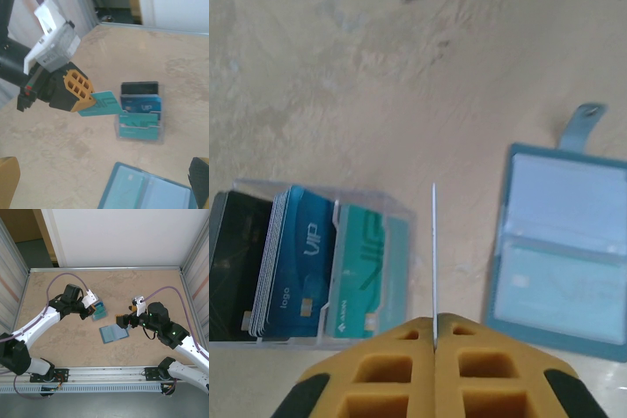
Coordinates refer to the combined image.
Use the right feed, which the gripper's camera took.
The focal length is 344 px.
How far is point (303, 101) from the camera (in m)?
0.320
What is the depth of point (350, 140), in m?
0.306
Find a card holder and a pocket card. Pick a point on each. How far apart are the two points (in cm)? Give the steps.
Card holder: at (562, 185), depth ≈ 28.3 cm
Pocket card: at (553, 290), depth ≈ 25.4 cm
Gap across the image ≈ 8.2 cm
Depth gap = 28.3 − 25.4 = 2.9 cm
Total distance = √(gap across the image² + depth gap²) = √(8.2² + 2.9²) = 8.7 cm
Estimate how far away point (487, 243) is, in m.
0.274
